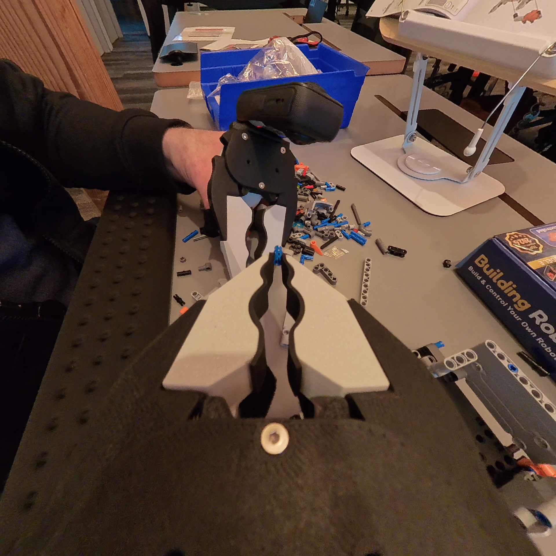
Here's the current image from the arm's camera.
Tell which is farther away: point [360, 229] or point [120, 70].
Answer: point [120, 70]
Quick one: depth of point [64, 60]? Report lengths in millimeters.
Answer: 511 mm
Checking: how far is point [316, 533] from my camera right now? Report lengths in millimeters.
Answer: 38 mm
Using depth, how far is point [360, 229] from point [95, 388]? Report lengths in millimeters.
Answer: 334 mm
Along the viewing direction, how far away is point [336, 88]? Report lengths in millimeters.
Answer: 437 mm
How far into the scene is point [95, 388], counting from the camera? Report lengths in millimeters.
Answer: 190 mm
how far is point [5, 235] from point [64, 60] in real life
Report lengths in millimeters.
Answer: 547 mm
